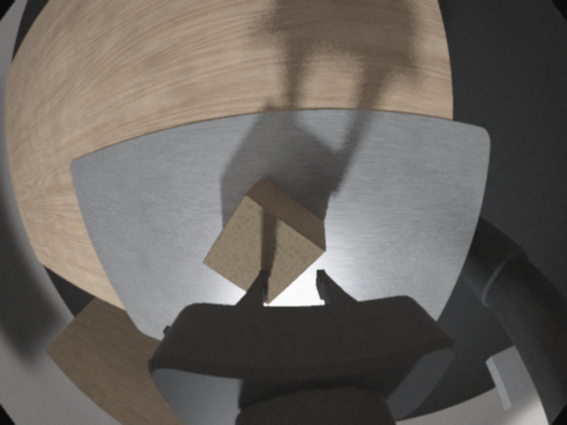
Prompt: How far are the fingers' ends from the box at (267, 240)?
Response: about 0.035 metres

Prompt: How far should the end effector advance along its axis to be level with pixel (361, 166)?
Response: about 0.020 metres

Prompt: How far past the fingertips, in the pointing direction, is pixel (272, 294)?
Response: about 0.006 metres

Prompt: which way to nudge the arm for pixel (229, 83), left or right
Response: left

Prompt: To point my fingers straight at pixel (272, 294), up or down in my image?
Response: down

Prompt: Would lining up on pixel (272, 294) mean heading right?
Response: no

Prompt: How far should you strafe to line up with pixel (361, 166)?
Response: right by 0.054 metres

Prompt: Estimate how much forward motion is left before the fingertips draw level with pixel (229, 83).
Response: about 0.025 metres

